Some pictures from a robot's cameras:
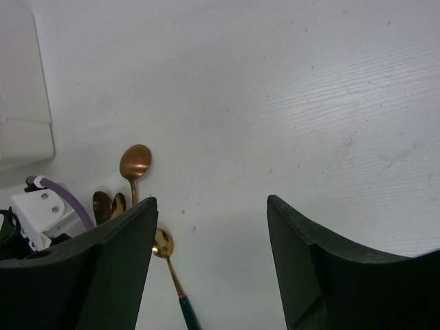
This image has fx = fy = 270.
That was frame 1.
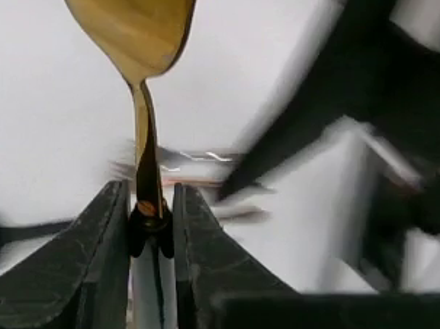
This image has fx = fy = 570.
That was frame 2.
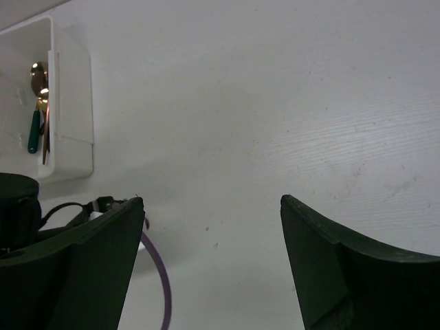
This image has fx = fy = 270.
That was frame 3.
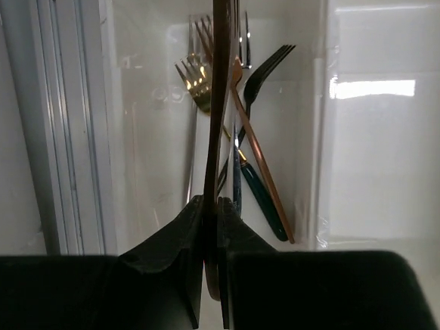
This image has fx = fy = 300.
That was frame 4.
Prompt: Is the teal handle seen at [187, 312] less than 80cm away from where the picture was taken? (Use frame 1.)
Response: yes

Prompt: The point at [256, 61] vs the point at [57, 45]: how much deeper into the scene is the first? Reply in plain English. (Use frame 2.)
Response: Depth-wise, the point at [256, 61] exceeds the point at [57, 45] by 18.4cm.

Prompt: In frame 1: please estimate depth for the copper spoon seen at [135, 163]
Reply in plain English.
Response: The camera sees the copper spoon seen at [135, 163] at a depth of 36.7cm.

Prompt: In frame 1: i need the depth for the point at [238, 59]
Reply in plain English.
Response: The camera sees the point at [238, 59] at a depth of 33.5cm.

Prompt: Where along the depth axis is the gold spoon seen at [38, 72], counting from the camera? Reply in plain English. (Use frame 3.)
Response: The picture puts the gold spoon seen at [38, 72] at a depth of 50.9cm.

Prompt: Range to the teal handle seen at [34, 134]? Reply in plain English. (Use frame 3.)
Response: The teal handle seen at [34, 134] sits 49.4cm from the camera.

